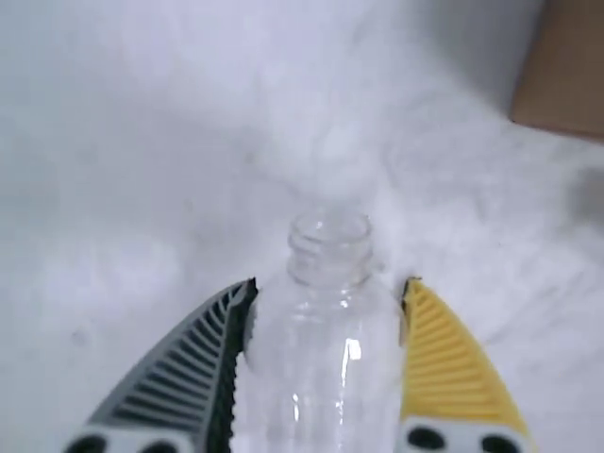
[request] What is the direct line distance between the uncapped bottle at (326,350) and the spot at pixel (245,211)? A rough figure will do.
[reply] Estimated: 2 in.
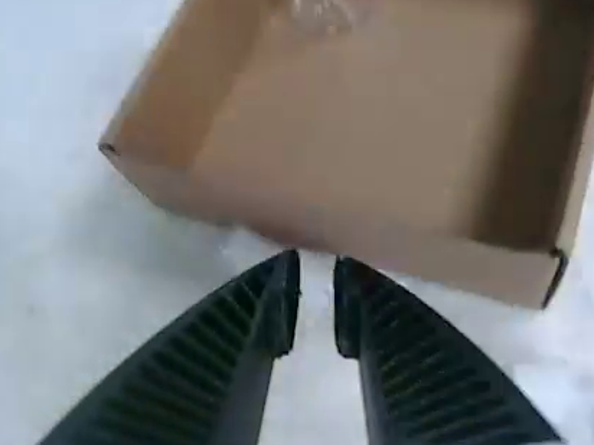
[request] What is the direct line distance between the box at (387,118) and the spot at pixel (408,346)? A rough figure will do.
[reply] Estimated: 7 in.
